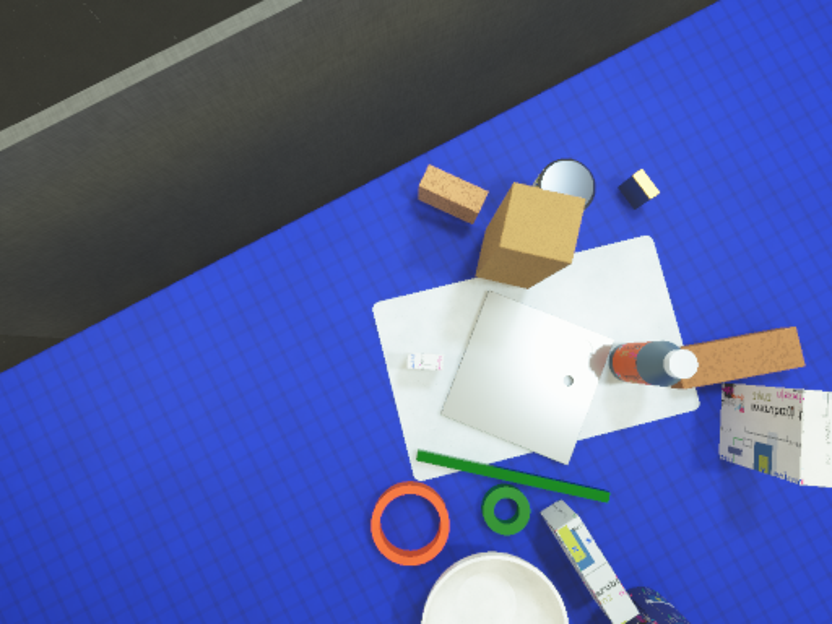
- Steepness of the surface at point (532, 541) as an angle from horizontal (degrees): 0
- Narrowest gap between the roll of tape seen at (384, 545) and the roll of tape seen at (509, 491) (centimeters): 4
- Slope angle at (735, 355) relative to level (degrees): 0
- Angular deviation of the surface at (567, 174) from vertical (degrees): 90
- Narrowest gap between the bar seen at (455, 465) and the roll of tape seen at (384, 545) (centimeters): 3
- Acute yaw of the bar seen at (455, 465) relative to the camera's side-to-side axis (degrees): 12
